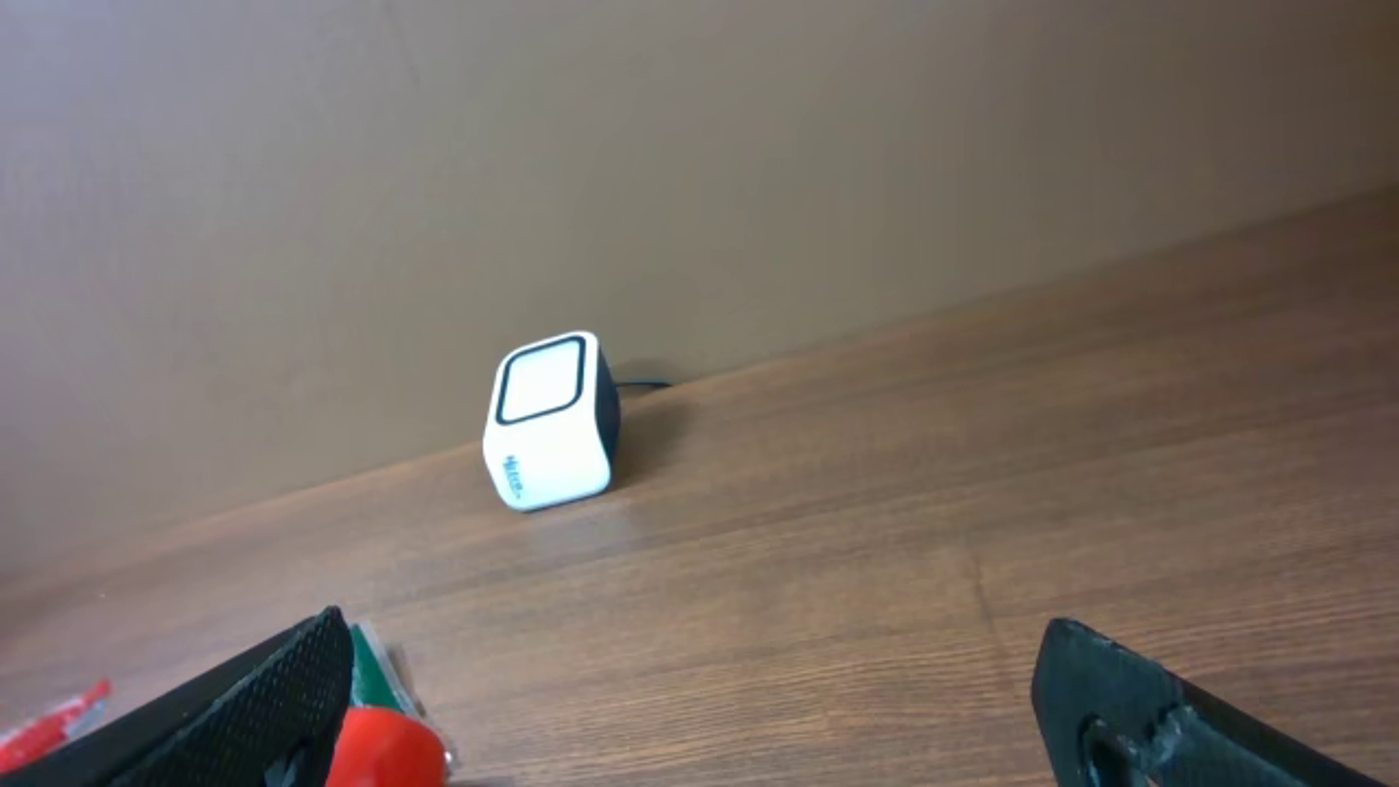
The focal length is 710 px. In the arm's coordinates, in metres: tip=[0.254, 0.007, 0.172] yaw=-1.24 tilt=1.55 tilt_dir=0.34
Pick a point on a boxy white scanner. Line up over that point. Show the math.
Boxy white scanner: pixel (556, 407)
Spot straight below the gripper: below the image
Error right in the image ≈ -0.148 m
Error up in the image ≈ 0.387 m
Image right, in the arm's axes = (cos(yaw), sin(yaw)) = (cos(-1.24), sin(-1.24)) = (0.325, -0.946)
Image up, in the arm's axes = (-sin(yaw), cos(yaw)) = (0.946, 0.325)
Move = error right × image right + error up × image up = -0.148 × (0.325, -0.946) + 0.387 × (0.946, 0.325) = (0.318, 0.266) m
New position = tip + move = (0.254, 0.007) + (0.318, 0.266) = (0.572, 0.273) m
Distance to move = √(0.318² + 0.266²) = 0.415 m
Lined up before moving (within 0.02 m)? 0.415 ≥ 0.02, so no
